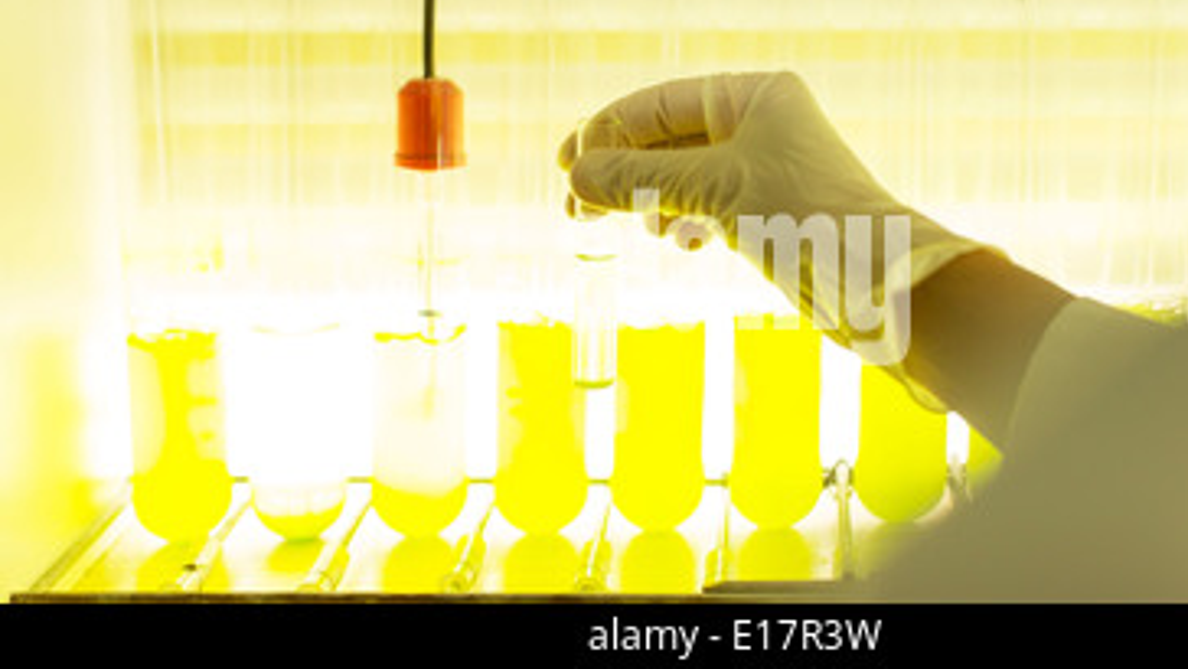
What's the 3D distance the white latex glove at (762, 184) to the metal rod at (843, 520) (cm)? 30.7 centimetres
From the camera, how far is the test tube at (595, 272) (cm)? 142.5 centimetres
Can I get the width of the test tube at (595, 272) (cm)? 2.0 centimetres
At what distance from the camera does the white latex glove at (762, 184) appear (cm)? 126.0 centimetres
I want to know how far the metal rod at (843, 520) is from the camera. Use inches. 59.4 inches
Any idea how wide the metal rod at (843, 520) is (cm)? 0.7 centimetres
